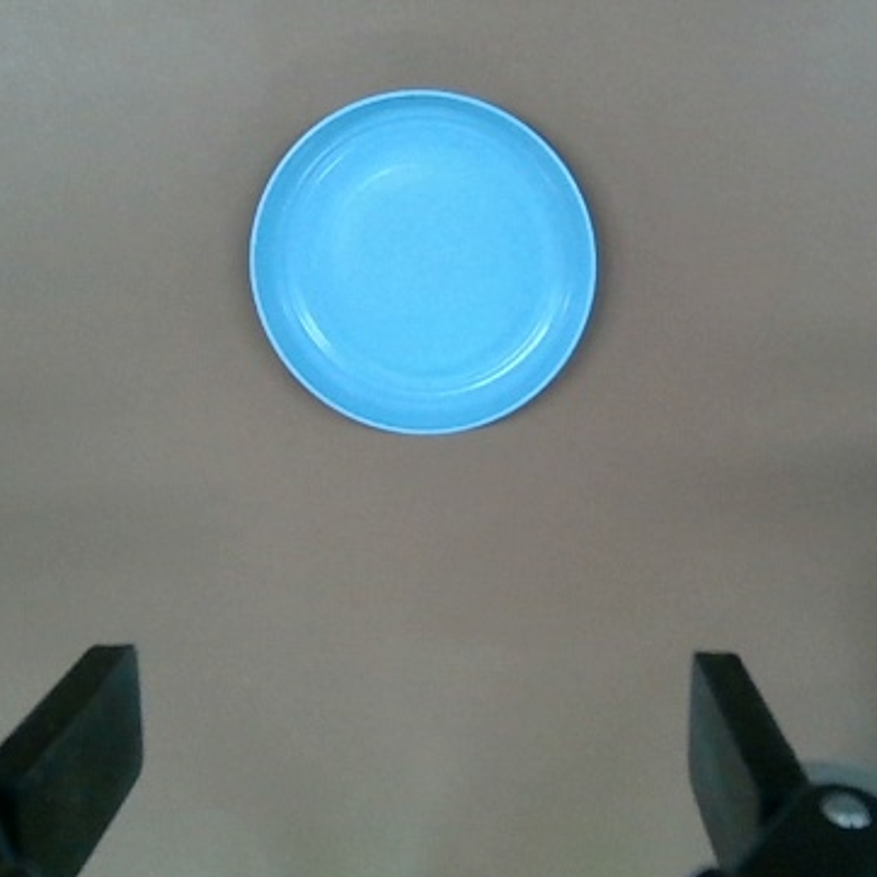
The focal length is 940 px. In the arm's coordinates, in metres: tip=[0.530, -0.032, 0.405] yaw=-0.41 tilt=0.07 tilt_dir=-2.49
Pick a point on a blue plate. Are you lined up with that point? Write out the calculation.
Blue plate: pixel (422, 258)
Going straight down, the gripper lands at: (484, 312)
Error right in the image ≈ -0.036 m
Error up in the image ≈ 0.033 m
Image right, in the arm's axes = (cos(yaw), sin(yaw)) = (cos(-0.41), sin(-0.41)) = (0.917, -0.399)
Image up, in the arm's axes = (-sin(yaw), cos(yaw)) = (0.399, 0.917)
Move = error right × image right + error up × image up = -0.036 × (0.917, -0.399) + 0.033 × (0.399, 0.917) = (-0.020, 0.045) m
Target = tip + move = (0.530, -0.032) + (-0.020, 0.045) = (0.510, 0.013) m
Distance to move = √((-0.020)² + 0.045²) = 0.049 m
Lined up (within 0.02 m)? 0.049 ≥ 0.02, so no
